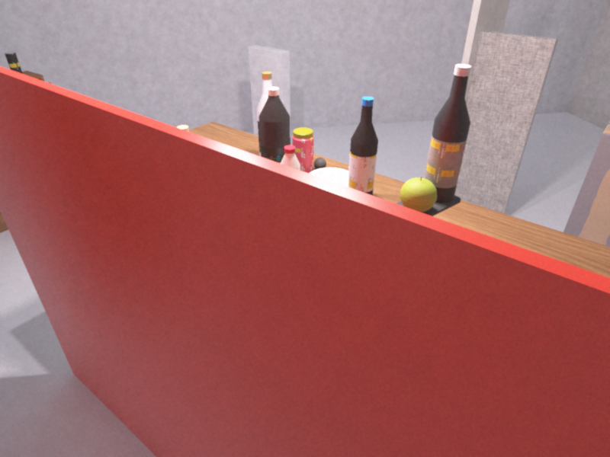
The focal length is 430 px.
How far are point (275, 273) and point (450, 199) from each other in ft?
1.99

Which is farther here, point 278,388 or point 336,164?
point 336,164

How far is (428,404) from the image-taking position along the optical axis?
0.49 meters

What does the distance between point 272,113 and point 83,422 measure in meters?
1.31

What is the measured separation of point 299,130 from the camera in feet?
4.49

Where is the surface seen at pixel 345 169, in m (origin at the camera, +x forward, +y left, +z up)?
(1.466, -0.138, 0.200)

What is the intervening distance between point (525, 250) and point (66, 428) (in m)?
1.73

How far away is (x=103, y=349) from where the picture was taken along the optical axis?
127.9 cm

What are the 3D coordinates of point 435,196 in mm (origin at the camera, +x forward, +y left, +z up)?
(944, -284, 71)

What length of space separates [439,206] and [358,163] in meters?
0.28

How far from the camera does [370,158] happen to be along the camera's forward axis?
1192 mm

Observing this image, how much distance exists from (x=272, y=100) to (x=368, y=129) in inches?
10.68

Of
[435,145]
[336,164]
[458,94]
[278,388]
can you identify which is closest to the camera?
[278,388]

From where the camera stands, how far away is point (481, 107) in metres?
2.48

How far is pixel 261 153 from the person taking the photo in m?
1.25

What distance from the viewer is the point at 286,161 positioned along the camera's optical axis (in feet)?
3.90

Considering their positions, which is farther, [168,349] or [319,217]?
[168,349]

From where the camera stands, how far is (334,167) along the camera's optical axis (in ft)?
4.67

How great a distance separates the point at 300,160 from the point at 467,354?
1.04m

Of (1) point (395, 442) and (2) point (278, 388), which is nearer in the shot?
(1) point (395, 442)

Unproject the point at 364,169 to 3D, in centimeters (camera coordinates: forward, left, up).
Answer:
(120.5, -16.5, 16.5)

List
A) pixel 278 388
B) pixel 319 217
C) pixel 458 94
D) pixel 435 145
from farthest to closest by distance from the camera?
pixel 435 145 > pixel 458 94 > pixel 278 388 > pixel 319 217

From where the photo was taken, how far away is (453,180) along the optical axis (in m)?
0.99
